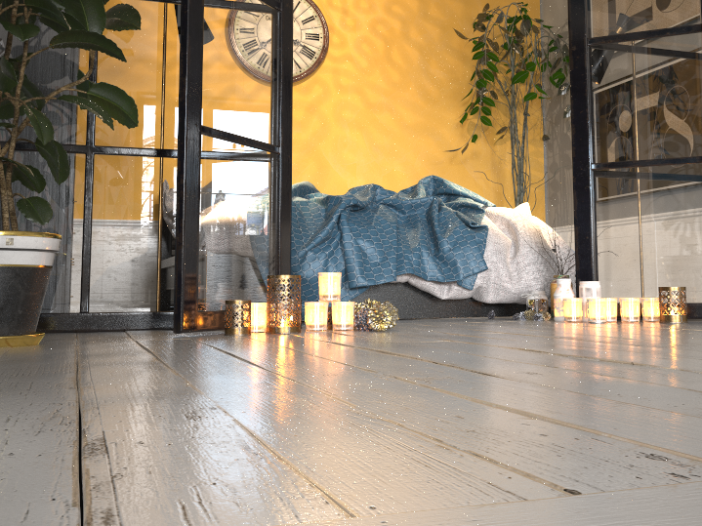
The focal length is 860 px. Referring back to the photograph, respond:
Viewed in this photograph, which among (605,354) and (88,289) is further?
(88,289)

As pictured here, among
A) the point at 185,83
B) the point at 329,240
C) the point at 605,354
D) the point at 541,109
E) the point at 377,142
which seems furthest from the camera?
the point at 541,109

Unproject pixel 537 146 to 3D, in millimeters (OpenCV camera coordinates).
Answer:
(1454, -903, 6614)

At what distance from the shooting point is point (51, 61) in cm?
306

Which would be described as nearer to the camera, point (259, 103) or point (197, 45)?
point (197, 45)

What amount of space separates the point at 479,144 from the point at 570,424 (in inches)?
225

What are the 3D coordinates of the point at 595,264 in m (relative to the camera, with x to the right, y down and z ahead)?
(1.04, 0.01, 3.64)

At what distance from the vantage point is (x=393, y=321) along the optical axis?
2.96 meters

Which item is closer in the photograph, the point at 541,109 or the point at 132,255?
the point at 132,255

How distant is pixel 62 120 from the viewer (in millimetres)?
3065

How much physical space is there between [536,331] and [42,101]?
166 cm

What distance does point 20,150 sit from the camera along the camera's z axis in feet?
9.91

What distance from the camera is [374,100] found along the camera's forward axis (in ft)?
20.4

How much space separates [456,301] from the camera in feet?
13.2

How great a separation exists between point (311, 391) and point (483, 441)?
0.45 metres

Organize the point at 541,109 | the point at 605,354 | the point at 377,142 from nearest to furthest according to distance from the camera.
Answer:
1. the point at 605,354
2. the point at 377,142
3. the point at 541,109

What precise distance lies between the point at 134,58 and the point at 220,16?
1.40 ft

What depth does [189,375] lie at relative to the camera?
150 centimetres

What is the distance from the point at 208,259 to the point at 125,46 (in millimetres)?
895

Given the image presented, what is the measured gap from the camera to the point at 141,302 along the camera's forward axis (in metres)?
3.13

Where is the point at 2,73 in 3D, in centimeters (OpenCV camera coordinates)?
(-91, -50, 230)

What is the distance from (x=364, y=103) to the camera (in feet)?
20.4

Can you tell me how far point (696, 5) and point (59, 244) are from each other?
2.67 m
